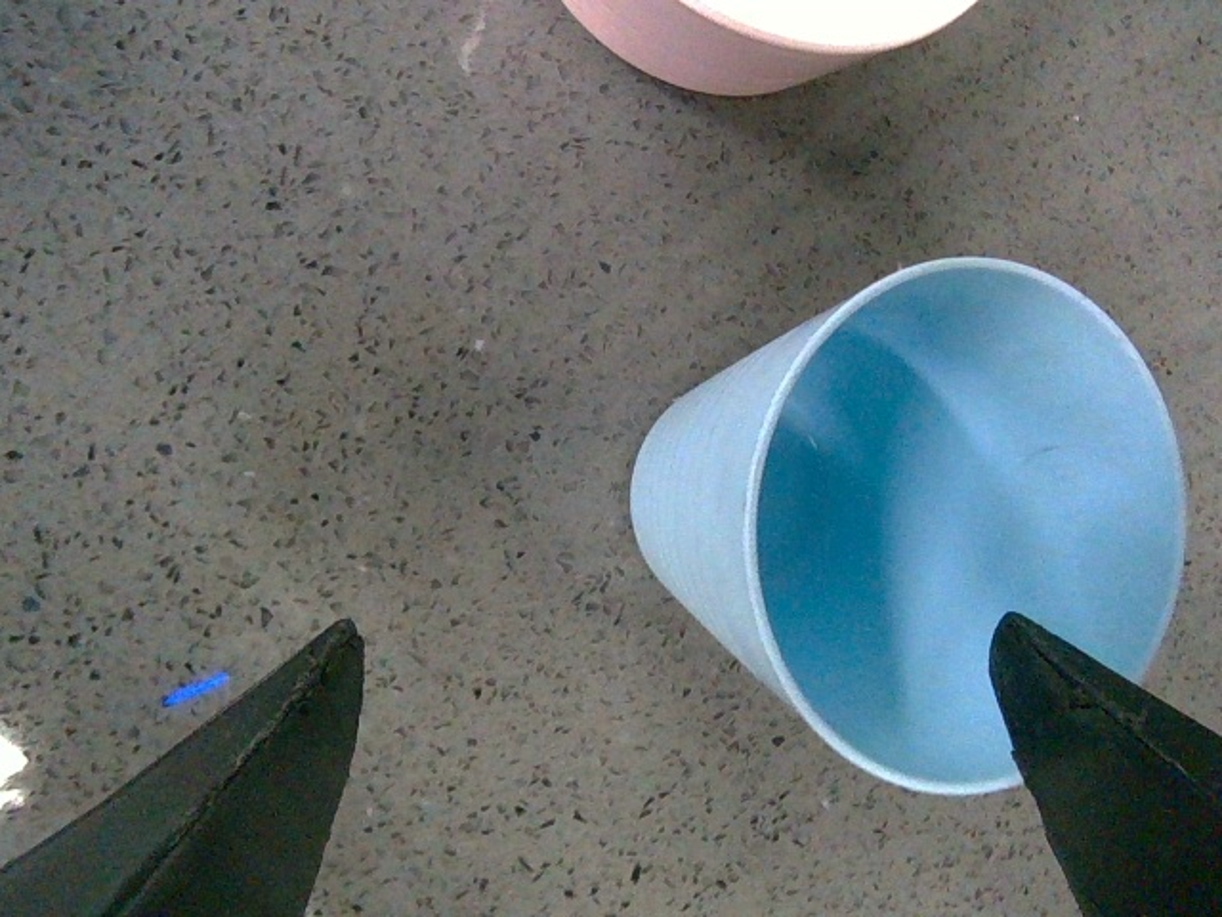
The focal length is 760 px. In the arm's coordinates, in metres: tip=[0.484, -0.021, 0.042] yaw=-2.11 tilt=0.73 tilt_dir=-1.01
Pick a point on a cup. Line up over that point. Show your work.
Cup: at (948, 457)
Where the gripper would land: (516, 601)
Error right in the image ≈ 0.075 m
Error up in the image ≈ 0.031 m
Image right, in the arm's axes = (cos(yaw), sin(yaw)) = (cos(-2.11), sin(-2.11)) = (-0.513, -0.858)
Image up, in the arm's axes = (-sin(yaw), cos(yaw)) = (0.858, -0.513)
Move = error right × image right + error up × image up = 0.075 × (-0.513, -0.858) + 0.031 × (0.858, -0.513) = (-0.012, -0.080) m
Goal = tip + move = (0.484, -0.021) + (-0.012, -0.080) = (0.472, -0.101) m
Distance to move = √((-0.012)² + (-0.080)²) = 0.081 m
Lined up before moving (within 0.02 m)? 0.081 ≥ 0.02, so no
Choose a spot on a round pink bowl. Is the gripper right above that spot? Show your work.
Round pink bowl: at (707, 46)
Where the gripper would land: (516, 601)
Error right in the image ≈ 0.024 m
Error up in the image ≈ 0.112 m
Image right, in the arm's axes = (cos(yaw), sin(yaw)) = (cos(-2.11), sin(-2.11)) = (-0.513, -0.858)
Image up, in the arm's axes = (-sin(yaw), cos(yaw)) = (0.858, -0.513)
Move = error right × image right + error up × image up = 0.024 × (-0.513, -0.858) + 0.112 × (0.858, -0.513) = (0.084, -0.078) m
Goal = tip + move = (0.484, -0.021) + (0.084, -0.078) = (0.568, -0.099) m
Distance to move = √(0.084² + (-0.078)²) = 0.115 m
Lined up (within 0.02 m)? 0.115 ≥ 0.02, so no
